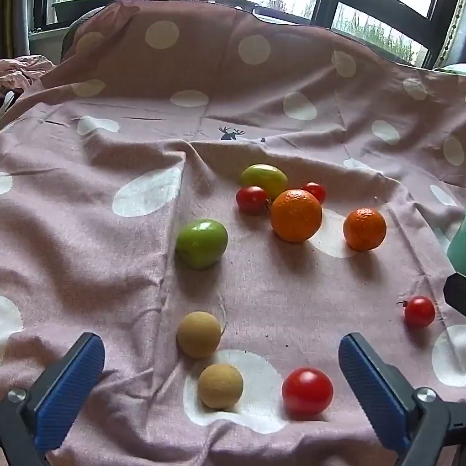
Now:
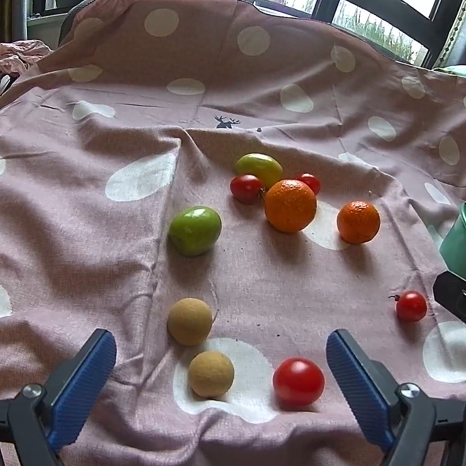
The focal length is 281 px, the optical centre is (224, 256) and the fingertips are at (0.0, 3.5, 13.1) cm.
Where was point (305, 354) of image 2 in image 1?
[314, 364]
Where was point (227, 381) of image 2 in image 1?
[236, 393]
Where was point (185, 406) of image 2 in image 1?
[195, 418]
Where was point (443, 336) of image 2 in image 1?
[452, 339]
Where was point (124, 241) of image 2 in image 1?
[133, 257]
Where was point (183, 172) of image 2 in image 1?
[189, 186]
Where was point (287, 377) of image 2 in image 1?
[295, 387]
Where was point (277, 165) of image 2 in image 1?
[281, 175]
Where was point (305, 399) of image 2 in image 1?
[314, 408]
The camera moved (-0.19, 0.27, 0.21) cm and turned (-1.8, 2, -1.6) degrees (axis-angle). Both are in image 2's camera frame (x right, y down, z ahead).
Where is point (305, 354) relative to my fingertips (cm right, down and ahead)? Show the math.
Same point in image 1: (314, 364)
Lens distortion: too large to triangulate
Depth ≈ 17.4 cm
Right of the camera ≈ 5.4 cm
Down from the camera ≈ 6.6 cm
From the fingertips = (right, down, depth) - fingertips = (5.4, 6.6, 17.4) - (0.0, 3.5, 13.1) = (5.4, 3.1, 4.3) cm
Between the fingers? no
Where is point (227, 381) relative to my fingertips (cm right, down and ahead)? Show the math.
Same point in image 1: (236, 393)
Lens distortion: too large to triangulate
Depth ≈ 13.4 cm
Right of the camera ≈ 0.1 cm
Down from the camera ≈ 6.4 cm
From the fingertips = (right, down, depth) - fingertips = (0.1, 6.4, 13.4) - (0.0, 3.5, 13.1) = (0.1, 2.9, 0.3) cm
Between the fingers? no
